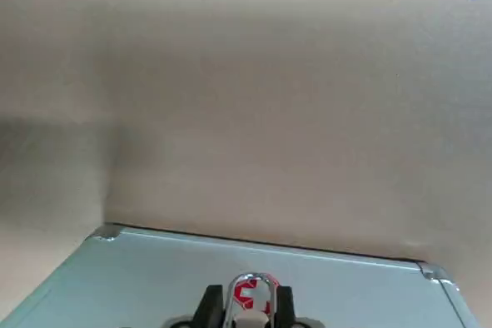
[INFO] in-plane offset from the gripper's centerline to the metal latch seen at 248,314: Left: 0.001 m and down: 0.005 m
[INFO] range to the metal latch seen at 248,314: 0.154 m
